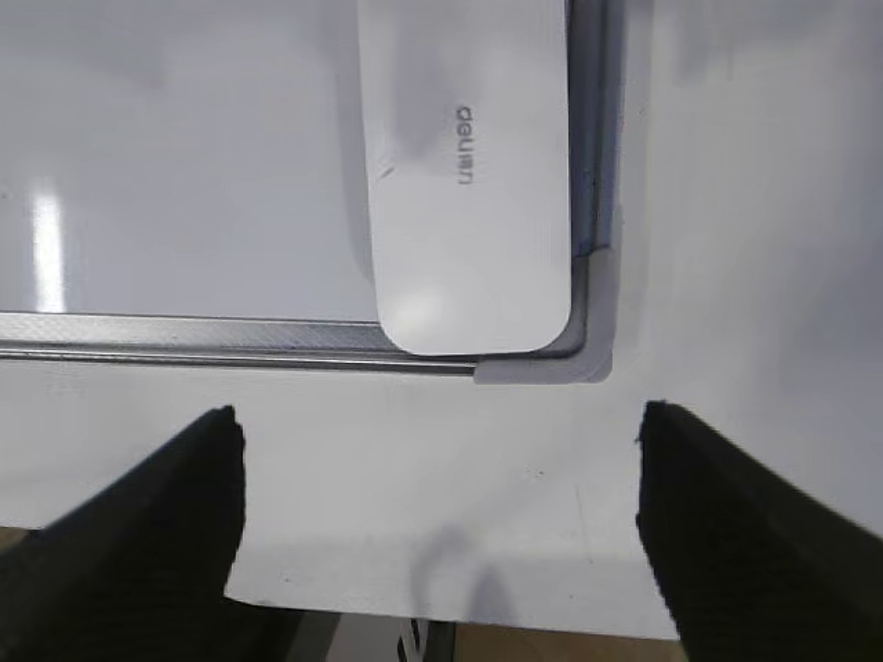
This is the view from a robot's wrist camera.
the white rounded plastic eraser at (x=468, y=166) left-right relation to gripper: right
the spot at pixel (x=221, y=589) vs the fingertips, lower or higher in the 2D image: lower
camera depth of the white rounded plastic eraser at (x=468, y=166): 9 inches
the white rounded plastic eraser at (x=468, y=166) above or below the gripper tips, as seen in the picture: above
